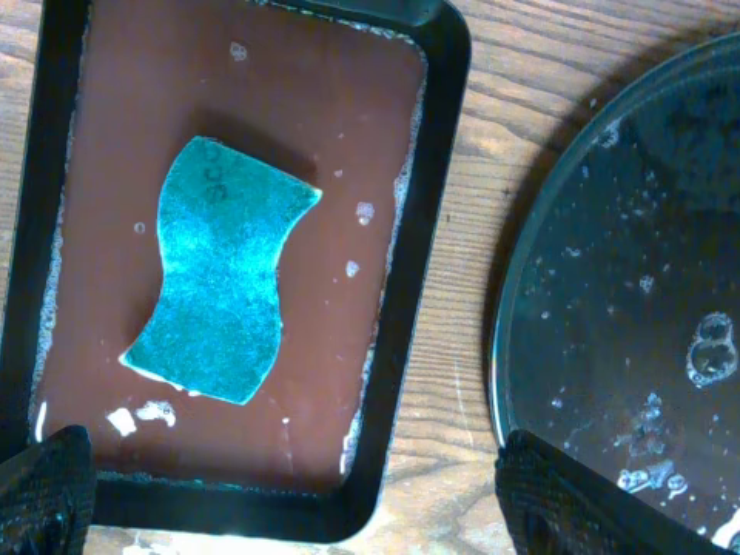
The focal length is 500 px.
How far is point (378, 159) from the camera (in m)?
0.268
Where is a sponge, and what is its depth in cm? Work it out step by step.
Position in the image: (219, 267)
Edge pixels: (186, 388), (251, 158)
Size in pixels = sqrt((251 - 186)^2 + (388 - 158)^2) = 239 px
Real size ≈ 11.6 cm
Distance from the camera = focal length * real size / size in pixels = 500 * 11.6 / 239 = 24.3 cm
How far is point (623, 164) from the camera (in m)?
0.288
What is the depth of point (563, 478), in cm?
7.4
